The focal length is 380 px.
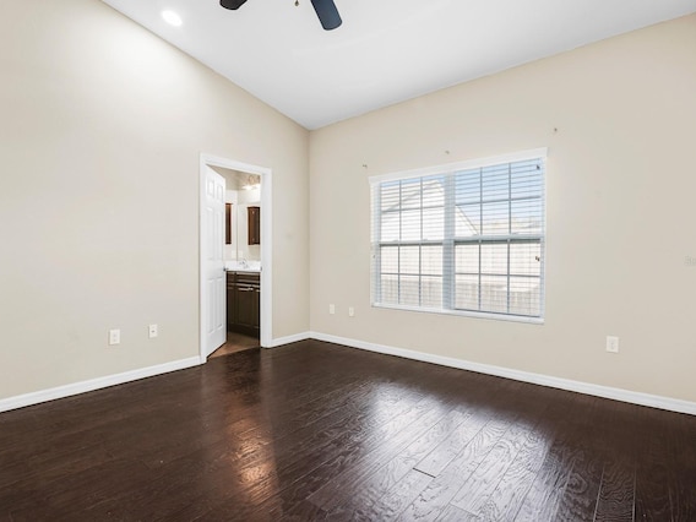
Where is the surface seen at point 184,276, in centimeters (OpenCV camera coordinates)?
(-161, 15, 369)

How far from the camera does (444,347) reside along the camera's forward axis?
3.81 metres

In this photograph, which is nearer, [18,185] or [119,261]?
[18,185]

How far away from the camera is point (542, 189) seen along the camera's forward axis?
10.6 feet

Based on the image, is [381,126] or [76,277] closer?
[76,277]

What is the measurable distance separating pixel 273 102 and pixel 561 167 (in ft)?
10.1

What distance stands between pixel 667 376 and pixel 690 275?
28.9 inches

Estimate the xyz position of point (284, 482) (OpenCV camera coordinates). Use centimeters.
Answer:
(-31, 107, 183)

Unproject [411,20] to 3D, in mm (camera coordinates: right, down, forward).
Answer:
(477, -1828, 2887)

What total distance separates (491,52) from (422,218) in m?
1.59

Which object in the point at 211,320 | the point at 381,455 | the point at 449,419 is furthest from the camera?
the point at 211,320

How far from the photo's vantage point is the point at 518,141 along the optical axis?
332 cm

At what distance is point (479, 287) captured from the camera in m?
3.61

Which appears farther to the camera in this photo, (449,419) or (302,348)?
(302,348)

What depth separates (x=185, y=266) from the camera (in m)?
3.70

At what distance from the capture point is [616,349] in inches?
115

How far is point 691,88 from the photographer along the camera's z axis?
264cm

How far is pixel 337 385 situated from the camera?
10.6 feet

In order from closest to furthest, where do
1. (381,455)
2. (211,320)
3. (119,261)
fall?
(381,455)
(119,261)
(211,320)

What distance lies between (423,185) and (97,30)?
3.19 m

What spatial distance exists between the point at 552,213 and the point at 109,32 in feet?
13.1

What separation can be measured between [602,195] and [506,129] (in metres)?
0.97

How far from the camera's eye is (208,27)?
3.23m
